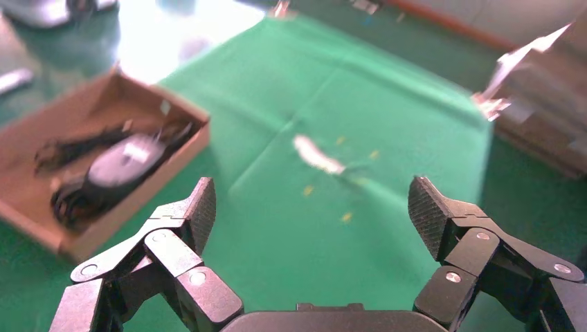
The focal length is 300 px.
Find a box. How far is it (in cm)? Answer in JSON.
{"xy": [113, 100], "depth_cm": 49.1}
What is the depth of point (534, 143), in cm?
178.4
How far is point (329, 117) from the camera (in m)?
0.579
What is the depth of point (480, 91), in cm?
229.0
